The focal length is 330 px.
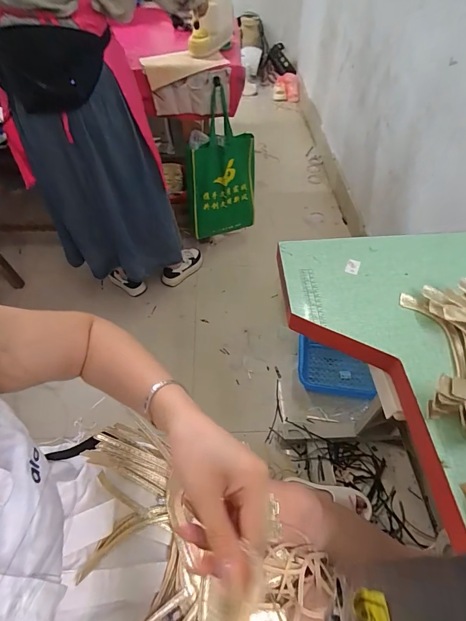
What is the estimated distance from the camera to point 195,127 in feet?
4.283

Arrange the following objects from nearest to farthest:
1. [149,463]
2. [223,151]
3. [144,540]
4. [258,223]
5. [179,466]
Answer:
[179,466], [144,540], [149,463], [223,151], [258,223]

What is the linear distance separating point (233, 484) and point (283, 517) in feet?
1.007

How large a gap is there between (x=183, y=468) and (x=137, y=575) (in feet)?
0.874

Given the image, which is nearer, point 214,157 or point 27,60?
point 27,60

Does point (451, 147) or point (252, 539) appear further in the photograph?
point (451, 147)

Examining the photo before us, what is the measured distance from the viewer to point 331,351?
4.263 ft

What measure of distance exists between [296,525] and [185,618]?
0.186 m

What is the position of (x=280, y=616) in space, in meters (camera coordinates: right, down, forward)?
(0.061, 0.396, 0.420)

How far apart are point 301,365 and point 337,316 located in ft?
2.696

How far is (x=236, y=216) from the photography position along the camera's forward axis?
59.66 inches

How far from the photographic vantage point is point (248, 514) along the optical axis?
23.2 centimetres

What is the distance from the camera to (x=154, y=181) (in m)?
1.008

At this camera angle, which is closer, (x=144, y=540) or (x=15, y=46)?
(x=144, y=540)

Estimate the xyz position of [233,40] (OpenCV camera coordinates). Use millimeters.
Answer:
(1, -1024, 1285)

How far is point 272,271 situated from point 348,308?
105.8 centimetres

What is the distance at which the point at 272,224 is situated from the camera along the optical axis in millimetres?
1810

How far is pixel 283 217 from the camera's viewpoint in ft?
6.011

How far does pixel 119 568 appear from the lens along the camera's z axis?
0.387m

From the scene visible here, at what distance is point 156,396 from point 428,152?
1.245m

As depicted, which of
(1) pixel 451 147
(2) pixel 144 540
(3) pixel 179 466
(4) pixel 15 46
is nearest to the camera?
(3) pixel 179 466

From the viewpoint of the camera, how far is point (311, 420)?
45.02 inches

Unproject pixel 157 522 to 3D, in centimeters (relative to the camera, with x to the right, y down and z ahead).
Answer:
(-10.6, 30.0, 46.1)
